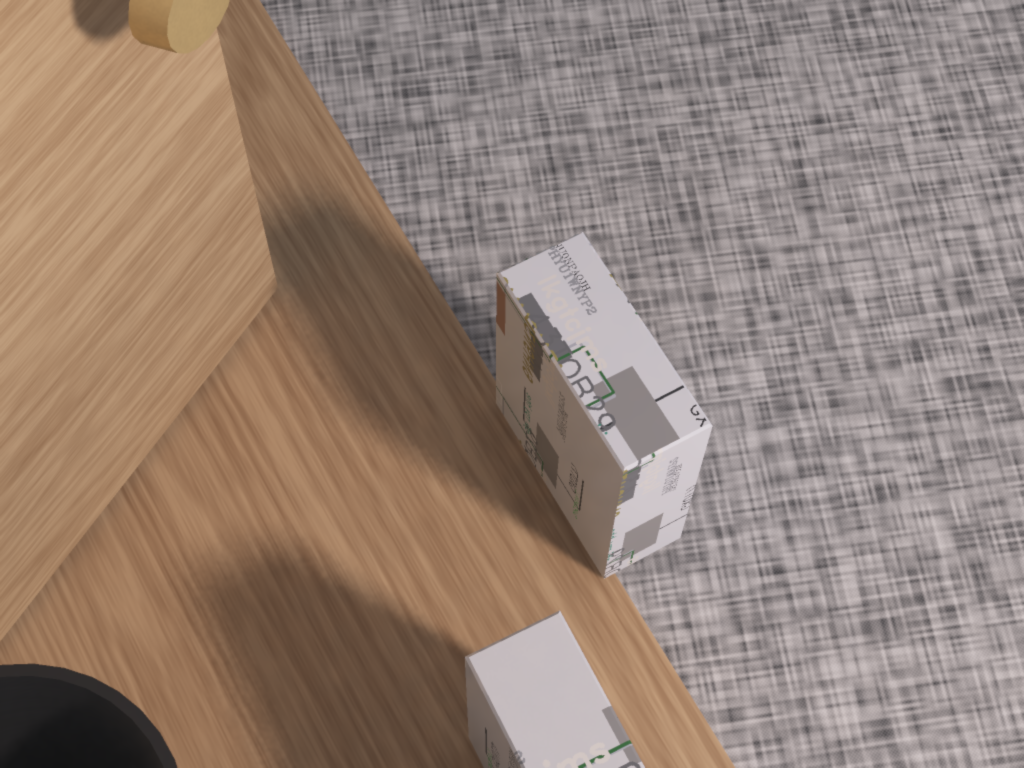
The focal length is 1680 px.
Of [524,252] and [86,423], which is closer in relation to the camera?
[86,423]

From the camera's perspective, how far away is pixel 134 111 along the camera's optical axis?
42.8cm

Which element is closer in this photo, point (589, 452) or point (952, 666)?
point (589, 452)

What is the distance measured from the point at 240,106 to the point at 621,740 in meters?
0.293

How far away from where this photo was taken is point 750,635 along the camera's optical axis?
52.5 centimetres

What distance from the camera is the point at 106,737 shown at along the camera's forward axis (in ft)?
1.401

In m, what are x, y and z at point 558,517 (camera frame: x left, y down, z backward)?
(-0.015, 0.043, -0.539)

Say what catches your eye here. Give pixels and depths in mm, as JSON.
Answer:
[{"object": "box", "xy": [596, 404], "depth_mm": 459}]

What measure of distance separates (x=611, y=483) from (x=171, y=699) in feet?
0.507

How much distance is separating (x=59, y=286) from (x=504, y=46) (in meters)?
0.238

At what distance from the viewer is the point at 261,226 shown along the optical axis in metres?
0.533

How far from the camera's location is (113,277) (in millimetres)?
463

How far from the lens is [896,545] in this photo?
53.9 cm

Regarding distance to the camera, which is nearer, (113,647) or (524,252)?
(113,647)

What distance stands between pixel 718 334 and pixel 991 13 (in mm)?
175

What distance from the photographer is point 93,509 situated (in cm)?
52.9

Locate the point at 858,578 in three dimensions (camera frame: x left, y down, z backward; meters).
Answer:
(-0.110, 0.062, -0.534)

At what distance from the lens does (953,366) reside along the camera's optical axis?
567mm
